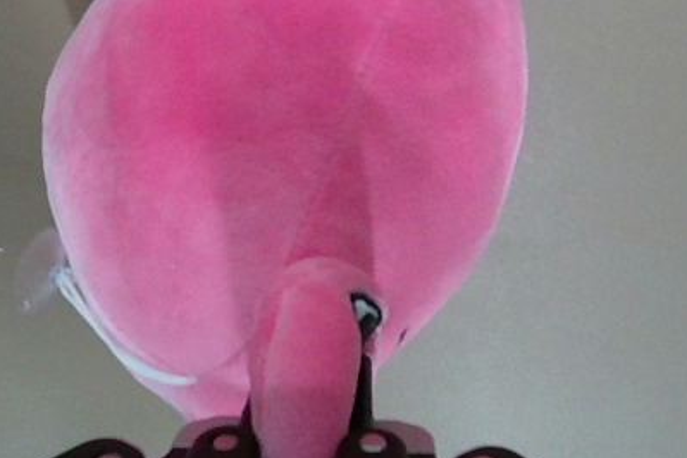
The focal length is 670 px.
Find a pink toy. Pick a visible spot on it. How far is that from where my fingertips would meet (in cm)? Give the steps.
Where the fingertips would meet: at (314, 423), depth ≈ 16.4 cm
Pink toy: at (284, 104), depth ≈ 14.2 cm
Ahead = object depth - fingertip depth = 14.2 - 16.4 = -2.2 cm
Right of the fingertips ≈ -0.5 cm
Down from the fingertips ≈ -7.6 cm
Distance = sqrt(ahead^2 + right^2 + down^2) = sqrt((-2.2)^2 + (-0.5)^2 + (-7.6)^2) = 7.9 cm
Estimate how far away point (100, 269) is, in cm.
15.4
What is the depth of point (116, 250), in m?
0.150
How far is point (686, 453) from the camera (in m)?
0.389
